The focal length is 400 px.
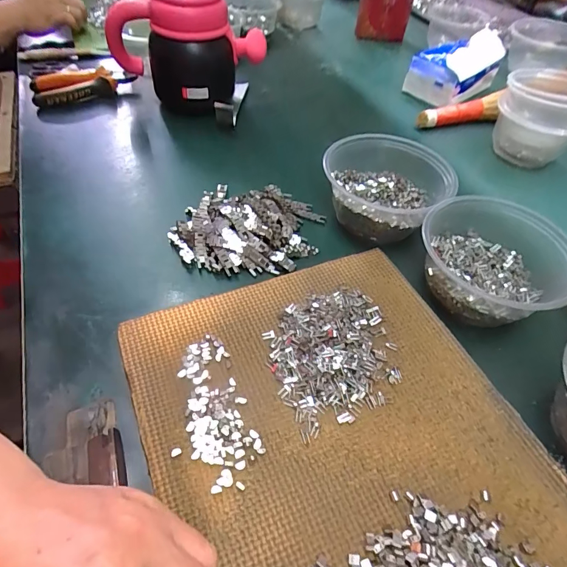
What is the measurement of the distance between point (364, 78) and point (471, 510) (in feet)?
2.24

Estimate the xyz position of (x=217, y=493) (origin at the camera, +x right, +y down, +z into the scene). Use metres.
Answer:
(-0.042, 0.135, 0.251)

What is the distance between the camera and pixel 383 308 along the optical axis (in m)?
0.36

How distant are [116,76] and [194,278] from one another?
0.42 meters

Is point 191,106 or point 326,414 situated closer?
point 326,414

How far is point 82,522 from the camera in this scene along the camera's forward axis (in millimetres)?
177

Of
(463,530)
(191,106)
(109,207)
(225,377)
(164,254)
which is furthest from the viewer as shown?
(191,106)

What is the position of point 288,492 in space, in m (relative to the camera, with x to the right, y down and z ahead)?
(0.003, 0.137, 0.256)

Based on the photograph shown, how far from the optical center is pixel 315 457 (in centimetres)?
27.3

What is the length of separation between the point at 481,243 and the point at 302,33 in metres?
0.60

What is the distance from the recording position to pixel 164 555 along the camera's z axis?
0.600 feet

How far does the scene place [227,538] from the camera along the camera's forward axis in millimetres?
236

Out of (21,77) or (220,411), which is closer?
(220,411)

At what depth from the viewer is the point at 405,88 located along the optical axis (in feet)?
2.15

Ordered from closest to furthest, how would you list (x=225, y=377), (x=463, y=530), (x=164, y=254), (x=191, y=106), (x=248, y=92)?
(x=463, y=530) < (x=225, y=377) < (x=164, y=254) < (x=191, y=106) < (x=248, y=92)

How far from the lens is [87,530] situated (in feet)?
0.57

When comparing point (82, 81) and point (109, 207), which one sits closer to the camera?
point (109, 207)

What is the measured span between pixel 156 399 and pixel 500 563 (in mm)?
243

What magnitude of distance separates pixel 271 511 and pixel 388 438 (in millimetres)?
97

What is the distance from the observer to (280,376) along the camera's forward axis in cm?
30.7

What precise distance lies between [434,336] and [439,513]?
142mm

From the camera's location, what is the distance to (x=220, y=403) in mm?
289

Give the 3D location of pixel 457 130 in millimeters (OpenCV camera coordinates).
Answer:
(255, -223, 594)
